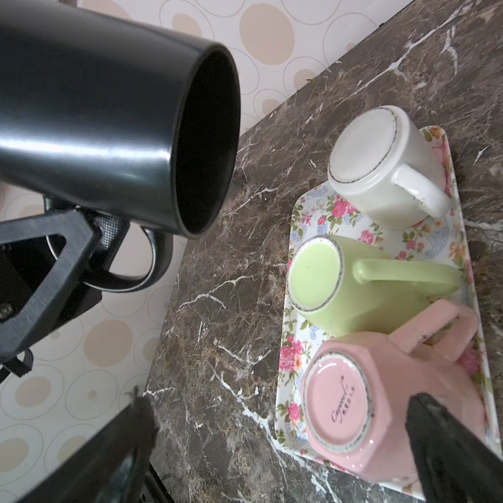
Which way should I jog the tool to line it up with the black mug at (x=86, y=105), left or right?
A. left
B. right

A. left

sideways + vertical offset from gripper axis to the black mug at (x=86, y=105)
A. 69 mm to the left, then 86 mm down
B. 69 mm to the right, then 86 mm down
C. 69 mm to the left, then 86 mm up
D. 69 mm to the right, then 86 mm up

C. 69 mm to the left, then 86 mm up

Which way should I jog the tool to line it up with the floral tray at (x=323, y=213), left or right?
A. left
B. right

B. right

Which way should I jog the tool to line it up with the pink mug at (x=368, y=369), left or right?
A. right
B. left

A. right

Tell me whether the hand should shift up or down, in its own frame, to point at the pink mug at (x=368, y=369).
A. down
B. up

A. down

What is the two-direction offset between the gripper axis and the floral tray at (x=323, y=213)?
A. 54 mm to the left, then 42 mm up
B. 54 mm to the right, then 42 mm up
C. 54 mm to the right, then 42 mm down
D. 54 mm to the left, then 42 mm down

C. 54 mm to the right, then 42 mm down

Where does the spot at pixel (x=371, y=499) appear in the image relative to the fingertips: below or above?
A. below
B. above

A. below

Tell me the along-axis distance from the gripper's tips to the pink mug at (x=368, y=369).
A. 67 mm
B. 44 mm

B. 44 mm

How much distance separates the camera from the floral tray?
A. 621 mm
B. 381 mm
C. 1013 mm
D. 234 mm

B. 381 mm

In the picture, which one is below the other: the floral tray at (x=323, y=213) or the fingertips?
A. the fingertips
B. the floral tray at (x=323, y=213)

A. the fingertips

